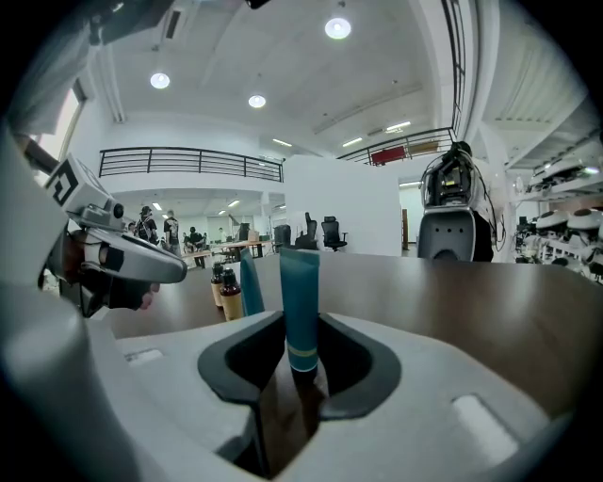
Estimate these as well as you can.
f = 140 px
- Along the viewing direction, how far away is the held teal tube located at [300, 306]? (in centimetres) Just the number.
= 8.6
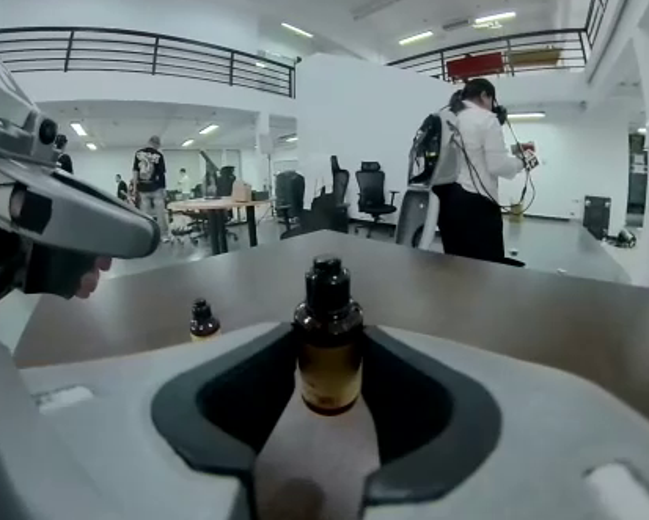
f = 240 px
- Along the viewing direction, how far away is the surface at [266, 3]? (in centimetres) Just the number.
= 340.8
